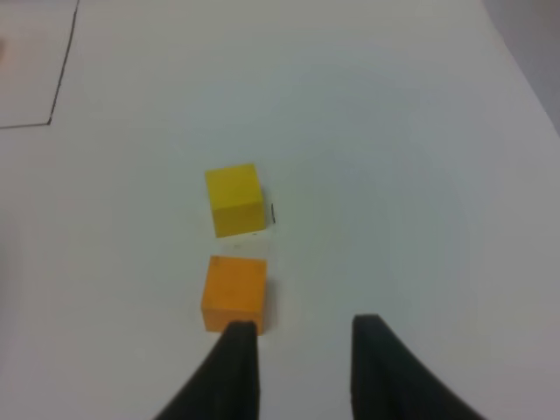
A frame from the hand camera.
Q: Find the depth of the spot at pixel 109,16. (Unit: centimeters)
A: 62.5 cm
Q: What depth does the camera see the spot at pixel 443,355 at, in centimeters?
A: 37.4 cm
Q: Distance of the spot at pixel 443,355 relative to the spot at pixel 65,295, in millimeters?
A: 276 mm
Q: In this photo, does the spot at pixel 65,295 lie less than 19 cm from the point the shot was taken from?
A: no
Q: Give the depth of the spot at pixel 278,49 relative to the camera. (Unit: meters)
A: 0.594 m
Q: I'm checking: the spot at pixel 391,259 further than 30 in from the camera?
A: no
